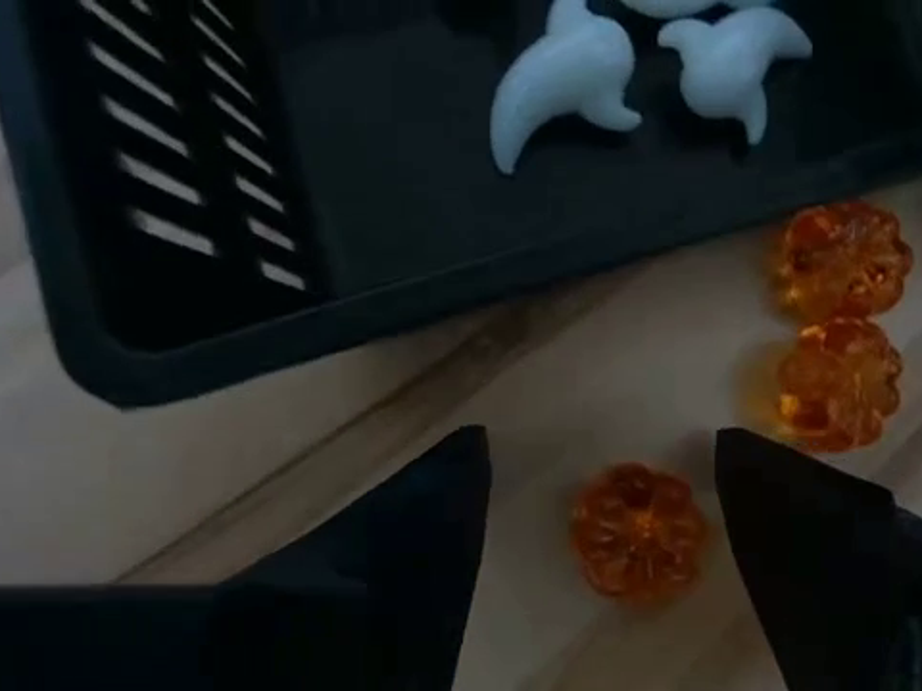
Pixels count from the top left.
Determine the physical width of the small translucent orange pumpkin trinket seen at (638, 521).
23 mm
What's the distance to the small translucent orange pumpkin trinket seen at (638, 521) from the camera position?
107 mm
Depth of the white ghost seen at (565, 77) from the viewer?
104 mm
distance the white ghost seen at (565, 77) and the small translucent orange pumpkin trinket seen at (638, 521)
76 mm
